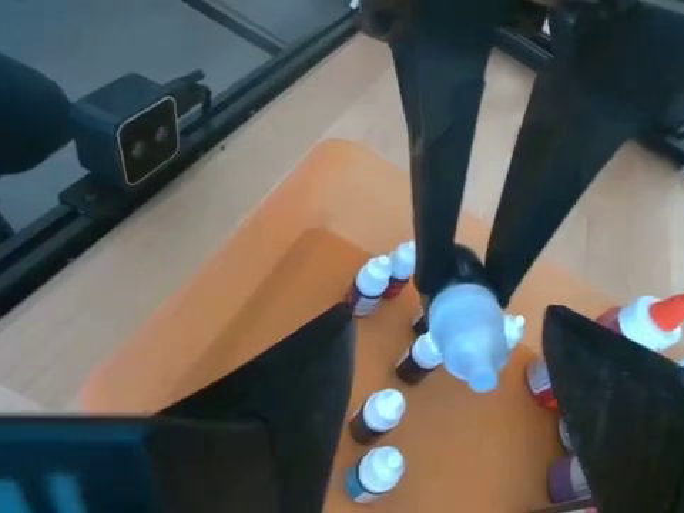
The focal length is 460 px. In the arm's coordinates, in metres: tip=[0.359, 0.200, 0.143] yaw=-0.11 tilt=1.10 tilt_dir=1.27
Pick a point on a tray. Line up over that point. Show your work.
Tray: at (238, 285)
Spot straight below the gripper: (451, 334)
Gap right in the image ≈ -0.059 m
Gap up in the image ≈ 0.100 m
Image right, in the arm's axes = (cos(yaw), sin(yaw)) = (cos(-0.11), sin(-0.11)) = (0.994, -0.110)
Image up, in the arm's axes = (-sin(yaw), cos(yaw)) = (0.110, 0.994)
Move = gap right × image right + gap up × image up = -0.059 × (0.994, -0.110) + 0.100 × (0.110, 0.994) = (-0.048, 0.106) m
Goal = tip + move = (0.359, 0.200) + (-0.048, 0.106) = (0.311, 0.306) m
Length of the move = √((-0.048)² + 0.106²) = 0.116 m
Already lined up (within 0.02 m)? 0.116 ≥ 0.02, so no
